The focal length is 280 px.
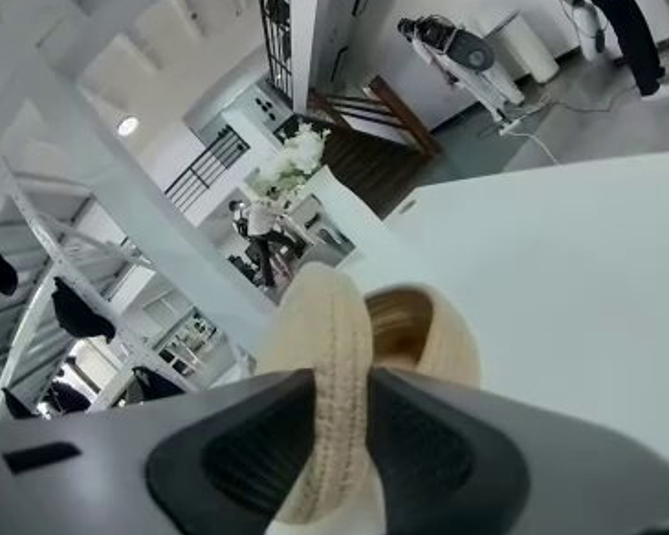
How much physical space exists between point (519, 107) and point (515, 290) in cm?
287.4

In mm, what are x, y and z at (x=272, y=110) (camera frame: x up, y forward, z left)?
(3768, 5984, 1537)

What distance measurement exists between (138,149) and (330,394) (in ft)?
24.322

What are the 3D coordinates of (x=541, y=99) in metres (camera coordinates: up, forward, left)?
(1.448, 1.831, -1.849)

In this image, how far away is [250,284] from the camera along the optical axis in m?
1.446

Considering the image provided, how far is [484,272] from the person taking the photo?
0.298 m

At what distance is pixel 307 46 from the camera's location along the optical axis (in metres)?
3.205

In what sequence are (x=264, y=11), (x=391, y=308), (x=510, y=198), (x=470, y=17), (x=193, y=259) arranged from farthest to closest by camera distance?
(x=264, y=11)
(x=470, y=17)
(x=193, y=259)
(x=510, y=198)
(x=391, y=308)

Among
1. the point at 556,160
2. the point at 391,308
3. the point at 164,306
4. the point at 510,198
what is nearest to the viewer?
the point at 391,308

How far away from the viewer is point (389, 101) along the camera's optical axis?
290.1cm

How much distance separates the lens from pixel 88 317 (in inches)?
28.42

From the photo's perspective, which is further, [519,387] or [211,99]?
[211,99]

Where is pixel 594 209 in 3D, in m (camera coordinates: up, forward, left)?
(0.051, 0.211, -0.261)

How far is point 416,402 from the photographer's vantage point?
0.269 feet

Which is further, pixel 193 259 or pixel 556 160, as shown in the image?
pixel 556 160

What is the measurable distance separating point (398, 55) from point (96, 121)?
156.77 inches

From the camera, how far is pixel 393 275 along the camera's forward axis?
490mm

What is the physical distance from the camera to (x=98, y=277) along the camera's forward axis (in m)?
1.065

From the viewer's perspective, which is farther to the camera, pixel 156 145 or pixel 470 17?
pixel 156 145

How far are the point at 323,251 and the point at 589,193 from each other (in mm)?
1169

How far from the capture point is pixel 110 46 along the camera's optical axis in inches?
150.34

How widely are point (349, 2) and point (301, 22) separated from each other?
0.738 meters

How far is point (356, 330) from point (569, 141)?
2.120 m
